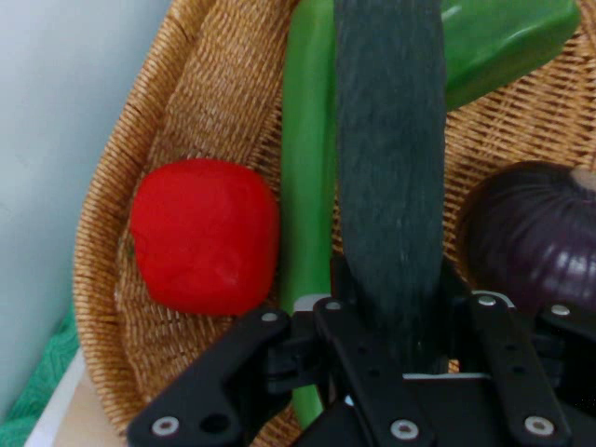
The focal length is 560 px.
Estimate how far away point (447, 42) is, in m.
0.263
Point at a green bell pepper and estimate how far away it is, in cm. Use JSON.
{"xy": [508, 43], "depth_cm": 26.0}
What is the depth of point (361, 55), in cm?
15.6
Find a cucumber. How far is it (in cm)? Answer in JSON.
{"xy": [388, 158], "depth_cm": 15.7}
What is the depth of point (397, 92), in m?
0.154
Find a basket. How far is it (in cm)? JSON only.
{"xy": [215, 85], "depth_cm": 31.2}
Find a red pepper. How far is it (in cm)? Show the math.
Location: (205, 234)
Opposite edges: (203, 159), (203, 315)
Apparent size = 315 - 159 = 156 px
True size ≈ 7.7 cm
Depth = focal length × true size / apparent size = 560 × 7.7 / 156 = 27.6 cm
